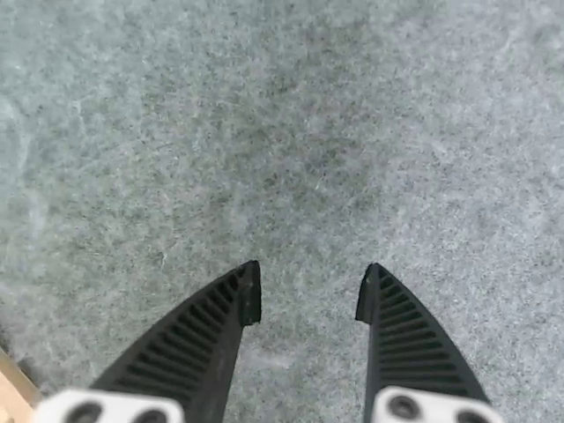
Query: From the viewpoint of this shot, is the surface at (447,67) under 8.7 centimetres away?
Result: No.
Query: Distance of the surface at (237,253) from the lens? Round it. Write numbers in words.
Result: Eighteen centimetres.
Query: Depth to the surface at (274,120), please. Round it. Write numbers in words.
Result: Eighteen centimetres.
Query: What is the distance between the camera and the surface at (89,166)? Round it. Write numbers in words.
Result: Eighteen centimetres.
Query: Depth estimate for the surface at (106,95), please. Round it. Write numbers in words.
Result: Eighteen centimetres.
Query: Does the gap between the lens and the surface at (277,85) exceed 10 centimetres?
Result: Yes.
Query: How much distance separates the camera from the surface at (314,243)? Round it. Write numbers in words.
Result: Eighteen centimetres.
